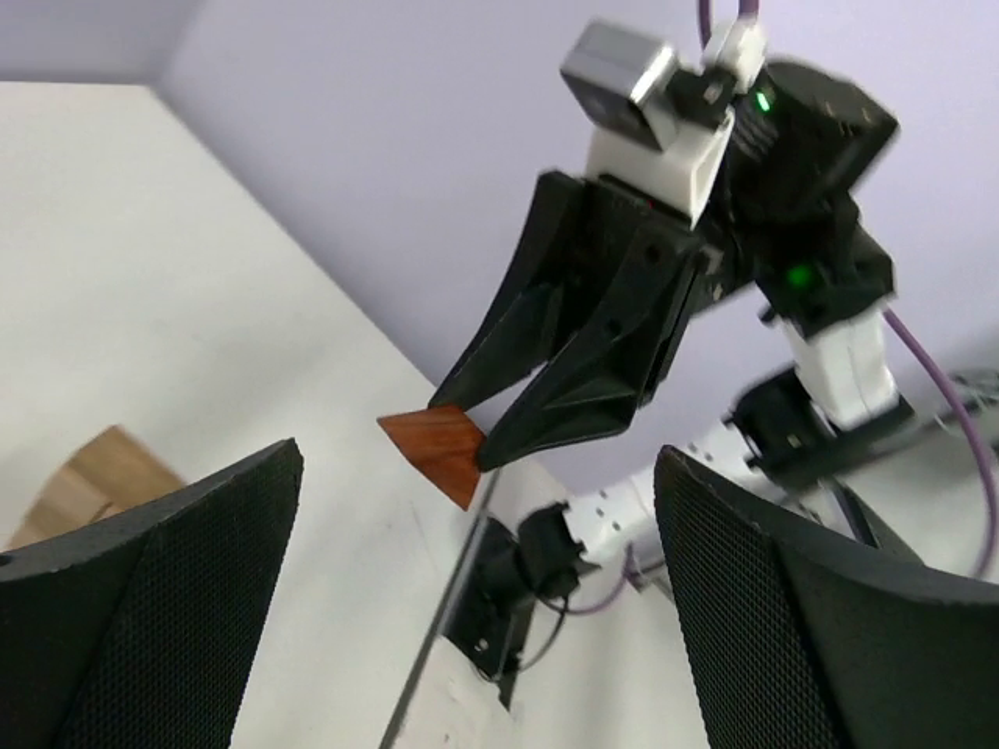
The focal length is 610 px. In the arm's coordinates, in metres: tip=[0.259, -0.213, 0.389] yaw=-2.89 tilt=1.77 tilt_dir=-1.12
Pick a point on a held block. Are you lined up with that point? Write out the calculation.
Held block: pixel (440, 447)
Going straight down, the gripper lands: below the picture
Gap right in the picture ≈ 0.034 m
Gap up in the picture ≈ 0.080 m
Picture right, in the arm's axes = (cos(yaw), sin(yaw)) = (cos(-2.89), sin(-2.89)) = (-0.969, -0.249)
Picture up, in the arm's axes = (-sin(yaw), cos(yaw)) = (0.249, -0.969)
Move = gap right · picture right + gap up · picture up = 0.034 · (-0.969, -0.249) + 0.080 · (0.249, -0.969) = (-0.013, -0.086) m
New position = tip + move = (0.259, -0.213) + (-0.013, -0.086) = (0.246, -0.299) m
Length of the move = √((-0.013)² + (-0.086)²) = 0.087 m
Lined up (within 0.02 m)? 0.087 ≥ 0.02, so no
